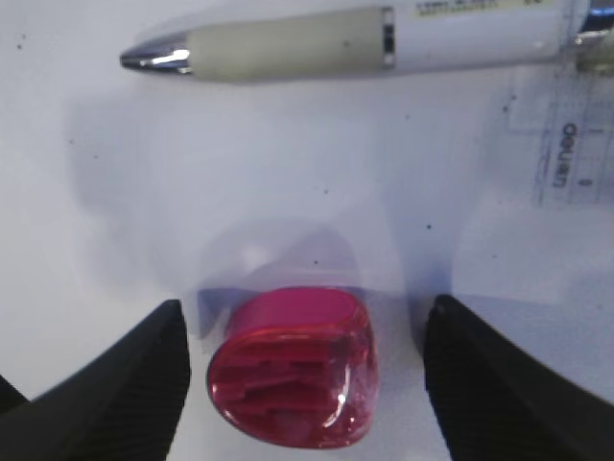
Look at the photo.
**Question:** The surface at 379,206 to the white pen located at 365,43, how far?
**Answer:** 4 cm.

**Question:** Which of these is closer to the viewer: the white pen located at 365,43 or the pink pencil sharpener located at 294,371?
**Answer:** The white pen.

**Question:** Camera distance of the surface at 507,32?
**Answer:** 9 cm.

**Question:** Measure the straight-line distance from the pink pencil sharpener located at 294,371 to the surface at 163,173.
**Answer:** 6 cm.

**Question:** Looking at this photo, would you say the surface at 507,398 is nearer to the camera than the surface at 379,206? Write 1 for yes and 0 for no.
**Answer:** 1

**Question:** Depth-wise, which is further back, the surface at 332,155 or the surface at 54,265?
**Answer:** The surface at 54,265.

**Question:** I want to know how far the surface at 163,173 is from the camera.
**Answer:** 11 cm.

